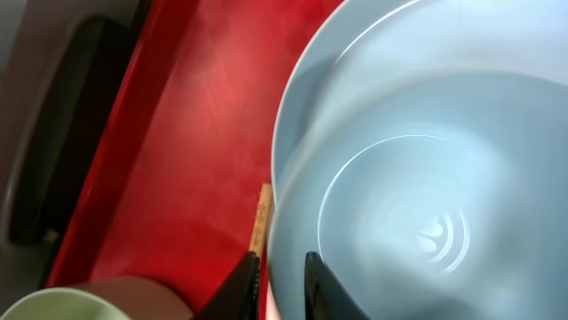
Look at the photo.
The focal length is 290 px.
The range from the camera to the spot at pixel (192, 70) is 165 mm.
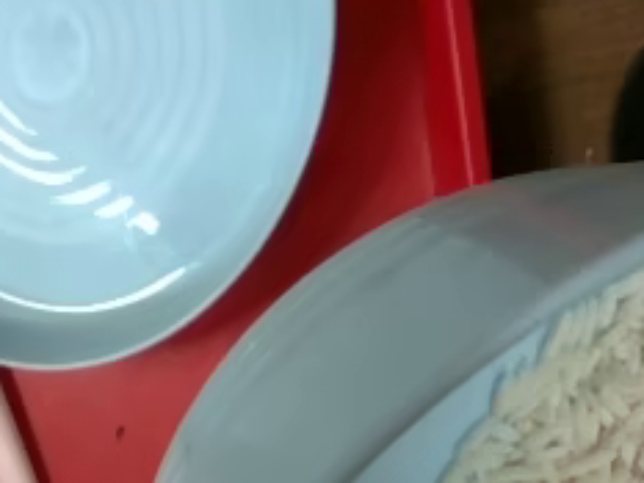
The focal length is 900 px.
The range from the camera to the spot at pixel (84, 423) is 272 mm.
